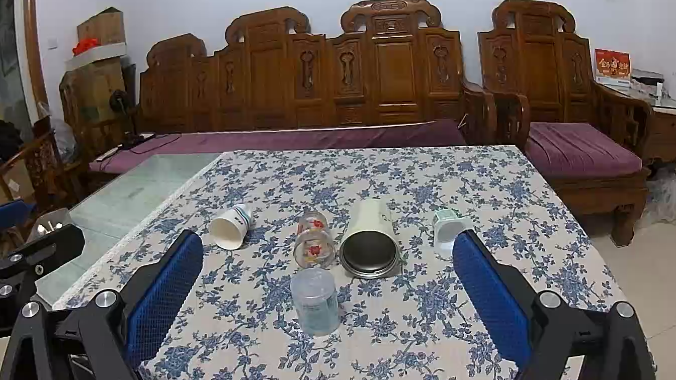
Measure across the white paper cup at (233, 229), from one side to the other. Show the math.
True size ≈ 6.7 cm
Opposite edges: (222, 213), (243, 243)
Size in pixels = √((243 - 222)² + (243 - 213)²) = 37 px
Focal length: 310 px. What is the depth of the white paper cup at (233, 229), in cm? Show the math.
Depth = focal length × true size / size in pixels = 310 × 6.7 / 37 = 56.1 cm
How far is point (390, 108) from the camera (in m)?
1.546
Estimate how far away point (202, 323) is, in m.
0.378
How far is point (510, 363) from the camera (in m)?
0.257
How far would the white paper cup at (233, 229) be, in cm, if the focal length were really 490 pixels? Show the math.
Depth = focal length × true size / size in pixels = 490 × 6.7 / 37 = 88.7 cm
